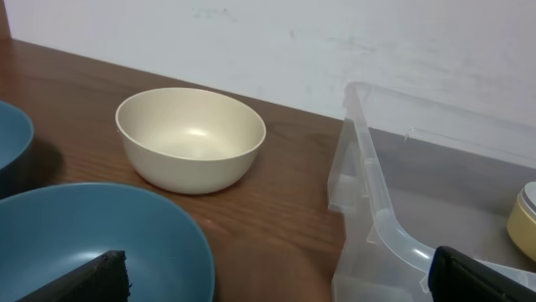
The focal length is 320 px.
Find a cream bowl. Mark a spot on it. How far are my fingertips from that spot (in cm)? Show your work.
Where the fingertips would meet: at (270, 265), depth ≈ 9.5 cm
Cream bowl: at (193, 133), depth ≈ 44.6 cm
Forward = object depth - fingertip depth = 44.6 - 9.5 = 35.1 cm
Right of the fingertips ≈ -11.1 cm
Down from the fingertips ≈ -6.2 cm
Straight-line distance = √(forward² + right² + down²) = √(35.1² + (-11.1)² + (-6.2)²) = 37.3 cm
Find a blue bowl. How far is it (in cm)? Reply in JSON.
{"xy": [34, 235], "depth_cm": 23.5}
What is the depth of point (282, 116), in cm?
58.5
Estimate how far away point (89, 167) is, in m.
0.36
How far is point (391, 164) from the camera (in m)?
0.43
